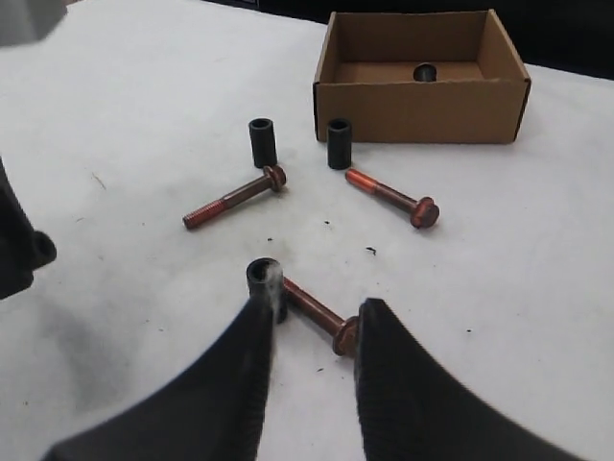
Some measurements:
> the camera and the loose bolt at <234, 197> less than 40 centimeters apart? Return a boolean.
true
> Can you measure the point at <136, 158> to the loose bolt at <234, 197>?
Straight line: 10.3 centimeters.
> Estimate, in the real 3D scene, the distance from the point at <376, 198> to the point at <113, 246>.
~16.5 centimeters
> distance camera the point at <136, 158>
Its depth is about 35.1 centimeters.
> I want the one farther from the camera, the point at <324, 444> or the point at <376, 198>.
The point at <376, 198>, I'd say.
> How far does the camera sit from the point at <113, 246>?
About 28.0 centimeters.
